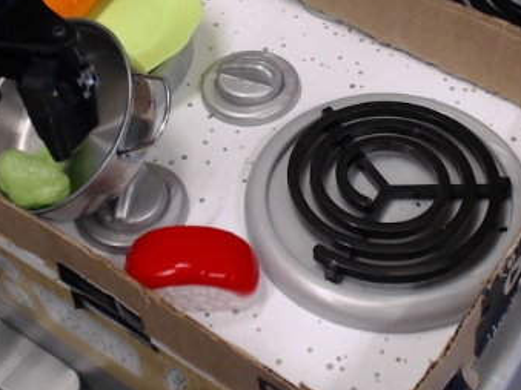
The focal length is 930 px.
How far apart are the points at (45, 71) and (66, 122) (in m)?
0.04
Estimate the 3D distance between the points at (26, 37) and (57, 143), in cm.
5.2
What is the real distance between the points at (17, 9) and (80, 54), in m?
0.03
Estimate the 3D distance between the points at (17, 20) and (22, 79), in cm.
2.3
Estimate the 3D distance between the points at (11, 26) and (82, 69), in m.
0.03
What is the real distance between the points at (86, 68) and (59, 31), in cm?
1.9
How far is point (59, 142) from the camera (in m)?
0.38
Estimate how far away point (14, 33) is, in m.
0.36
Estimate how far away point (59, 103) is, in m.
0.37
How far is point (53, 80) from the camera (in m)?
0.36
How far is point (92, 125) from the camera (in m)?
0.41
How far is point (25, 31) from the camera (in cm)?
35.7
